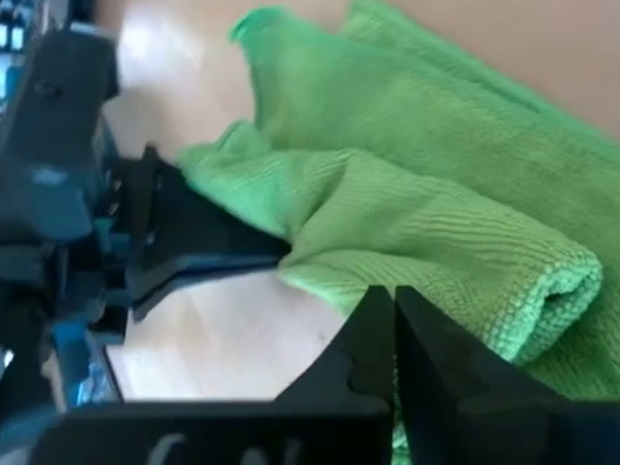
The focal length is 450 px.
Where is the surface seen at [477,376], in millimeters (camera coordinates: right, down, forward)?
(24, 20, 62)

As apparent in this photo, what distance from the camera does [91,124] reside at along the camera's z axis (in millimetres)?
149

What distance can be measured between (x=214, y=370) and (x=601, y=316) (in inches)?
10.48

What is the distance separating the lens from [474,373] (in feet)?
0.20

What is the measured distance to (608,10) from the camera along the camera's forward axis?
4.21 inches

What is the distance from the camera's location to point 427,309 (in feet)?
0.29

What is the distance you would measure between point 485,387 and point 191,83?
0.977 feet

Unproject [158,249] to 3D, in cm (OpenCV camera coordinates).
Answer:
(-6.3, 0.7, 19.7)

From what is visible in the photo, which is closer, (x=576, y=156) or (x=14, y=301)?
(x=576, y=156)

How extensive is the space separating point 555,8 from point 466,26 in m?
0.03

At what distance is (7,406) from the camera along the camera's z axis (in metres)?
0.17

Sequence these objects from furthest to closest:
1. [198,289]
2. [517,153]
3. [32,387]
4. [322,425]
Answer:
[198,289]
[32,387]
[517,153]
[322,425]

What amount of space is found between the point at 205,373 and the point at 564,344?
27.3 centimetres

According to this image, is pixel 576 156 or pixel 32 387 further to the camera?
pixel 32 387

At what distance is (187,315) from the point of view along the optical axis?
35.1 cm

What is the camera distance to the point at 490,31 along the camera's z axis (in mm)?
136

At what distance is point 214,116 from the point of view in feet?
0.94

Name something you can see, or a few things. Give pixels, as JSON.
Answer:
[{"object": "towel", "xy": [468, 269]}]
